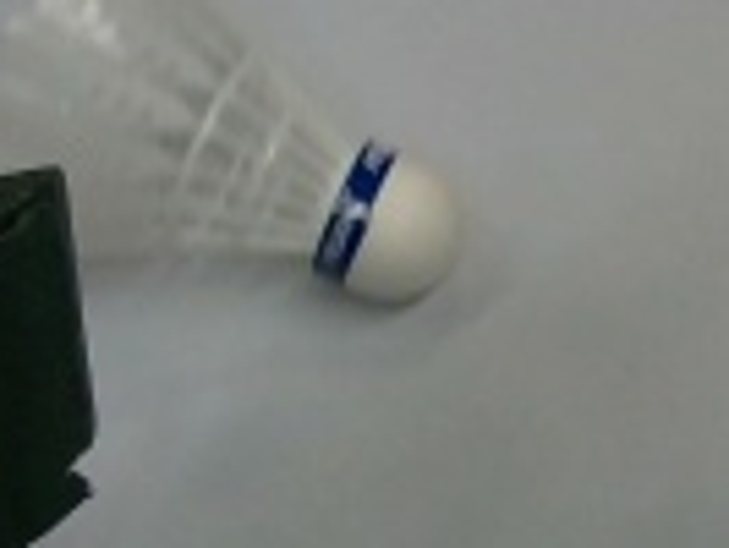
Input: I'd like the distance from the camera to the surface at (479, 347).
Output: 0.223 m
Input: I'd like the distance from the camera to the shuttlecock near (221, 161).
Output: 0.231 m
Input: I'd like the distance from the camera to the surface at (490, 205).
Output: 0.238 m
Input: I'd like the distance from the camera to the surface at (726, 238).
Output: 0.227 m
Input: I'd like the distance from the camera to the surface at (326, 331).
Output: 0.229 m
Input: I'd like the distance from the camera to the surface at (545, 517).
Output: 0.207 m
